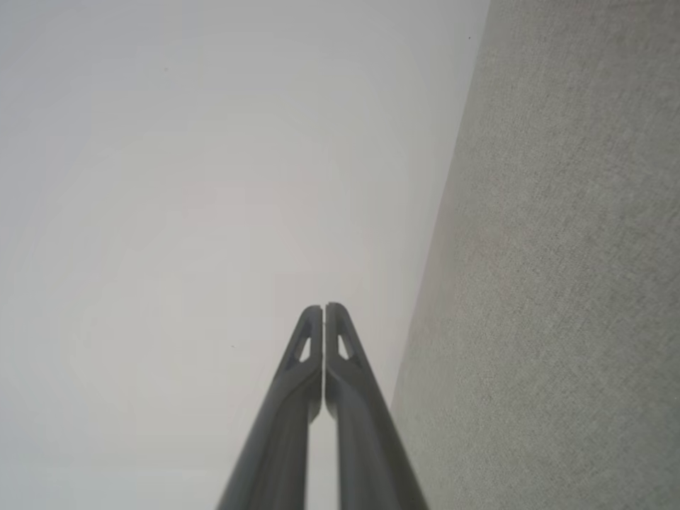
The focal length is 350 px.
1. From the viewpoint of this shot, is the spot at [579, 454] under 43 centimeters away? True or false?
true
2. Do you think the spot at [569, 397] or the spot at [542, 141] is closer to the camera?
In the comparison between the spot at [569, 397] and the spot at [542, 141], the closer to the camera is the spot at [569, 397].
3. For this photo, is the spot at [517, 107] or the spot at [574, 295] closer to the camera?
Of the spot at [517, 107] and the spot at [574, 295], the shallower in depth is the spot at [574, 295].
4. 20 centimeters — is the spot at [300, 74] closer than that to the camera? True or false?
false
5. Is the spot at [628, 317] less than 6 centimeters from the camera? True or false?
false
